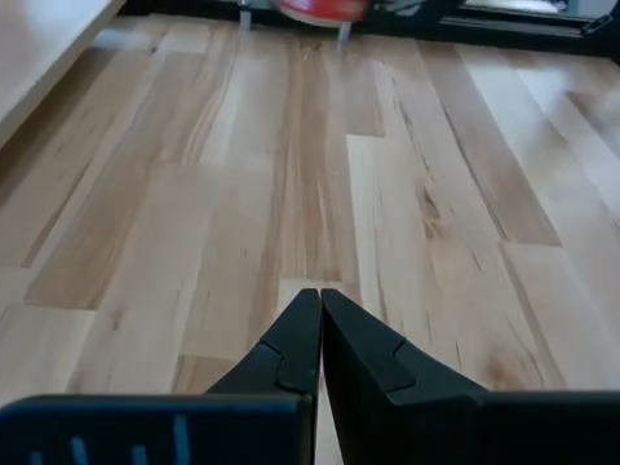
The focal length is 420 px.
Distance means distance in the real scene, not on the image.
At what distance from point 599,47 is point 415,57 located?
222mm

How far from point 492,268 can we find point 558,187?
11.0 cm

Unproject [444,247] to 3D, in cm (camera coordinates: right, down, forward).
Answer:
(8.0, 0.9, 25.6)

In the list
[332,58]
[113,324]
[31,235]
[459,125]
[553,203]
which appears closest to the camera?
[113,324]

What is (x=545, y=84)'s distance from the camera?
432 millimetres

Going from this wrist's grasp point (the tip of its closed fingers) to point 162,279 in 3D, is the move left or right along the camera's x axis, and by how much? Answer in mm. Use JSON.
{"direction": "left", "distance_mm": 81}

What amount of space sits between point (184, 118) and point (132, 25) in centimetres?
18.4

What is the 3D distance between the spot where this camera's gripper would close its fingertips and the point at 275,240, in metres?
0.14

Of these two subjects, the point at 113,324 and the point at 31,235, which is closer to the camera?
the point at 113,324

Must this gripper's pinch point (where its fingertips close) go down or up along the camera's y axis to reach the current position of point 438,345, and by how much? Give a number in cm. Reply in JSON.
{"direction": "down", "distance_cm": 3.6}

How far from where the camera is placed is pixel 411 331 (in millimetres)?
213

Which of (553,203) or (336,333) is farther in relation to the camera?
(553,203)

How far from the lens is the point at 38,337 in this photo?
18.3 cm

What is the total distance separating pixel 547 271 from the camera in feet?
0.83

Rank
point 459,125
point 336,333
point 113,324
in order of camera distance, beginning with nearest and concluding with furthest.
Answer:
point 336,333 < point 113,324 < point 459,125

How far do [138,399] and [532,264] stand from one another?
266 millimetres

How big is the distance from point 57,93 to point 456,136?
0.32m

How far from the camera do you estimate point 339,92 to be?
372mm

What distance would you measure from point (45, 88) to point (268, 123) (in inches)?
6.08

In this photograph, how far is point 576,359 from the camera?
0.700 feet

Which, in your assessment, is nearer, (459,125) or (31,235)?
(31,235)

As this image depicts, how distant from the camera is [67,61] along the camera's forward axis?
0.29m

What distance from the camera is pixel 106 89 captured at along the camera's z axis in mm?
333

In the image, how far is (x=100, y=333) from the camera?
0.19 metres

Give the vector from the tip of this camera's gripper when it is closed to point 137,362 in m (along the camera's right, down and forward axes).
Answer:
(-0.080, 0.038, 0.072)

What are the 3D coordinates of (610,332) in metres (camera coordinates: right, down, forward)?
(0.157, 0.053, 0.228)

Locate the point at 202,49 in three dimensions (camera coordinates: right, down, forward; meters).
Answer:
(-0.105, -0.177, 0.399)
